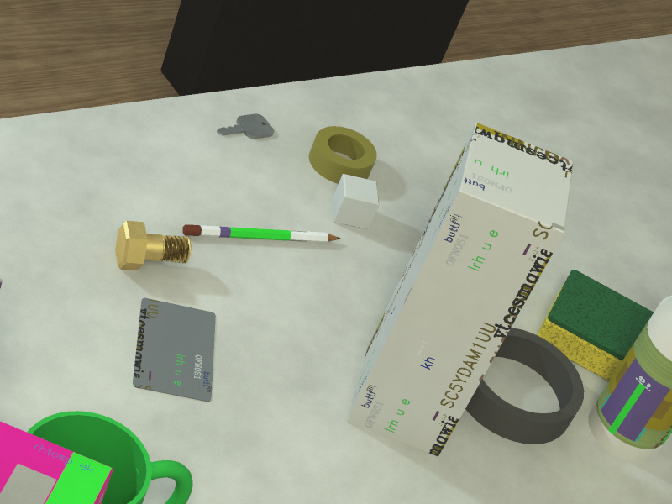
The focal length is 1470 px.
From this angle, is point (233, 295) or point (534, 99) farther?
point (534, 99)

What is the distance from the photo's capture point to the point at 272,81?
2.914 meters

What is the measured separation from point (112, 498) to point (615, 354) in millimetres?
437

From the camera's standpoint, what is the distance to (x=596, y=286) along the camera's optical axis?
3.827 ft

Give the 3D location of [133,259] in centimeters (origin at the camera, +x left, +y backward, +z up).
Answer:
(14.4, -103.8, -0.6)

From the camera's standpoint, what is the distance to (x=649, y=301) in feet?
4.027

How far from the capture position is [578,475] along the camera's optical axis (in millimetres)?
1047

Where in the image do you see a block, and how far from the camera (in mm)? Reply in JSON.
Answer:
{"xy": [355, 202], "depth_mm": 1156}

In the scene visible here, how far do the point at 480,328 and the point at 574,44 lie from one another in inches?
105.32

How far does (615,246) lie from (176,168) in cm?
38.9

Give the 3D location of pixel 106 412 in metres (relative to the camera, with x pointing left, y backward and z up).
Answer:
(0.149, -0.950, -0.104)

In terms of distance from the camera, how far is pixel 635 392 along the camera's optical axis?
3.418 feet

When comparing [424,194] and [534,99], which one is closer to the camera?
[424,194]

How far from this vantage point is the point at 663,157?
55.24 inches

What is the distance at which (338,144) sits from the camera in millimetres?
1236

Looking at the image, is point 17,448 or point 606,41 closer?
point 17,448

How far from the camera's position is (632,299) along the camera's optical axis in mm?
1221

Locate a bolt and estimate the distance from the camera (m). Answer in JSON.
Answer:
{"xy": [148, 247], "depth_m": 1.046}

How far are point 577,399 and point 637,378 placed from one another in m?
0.053
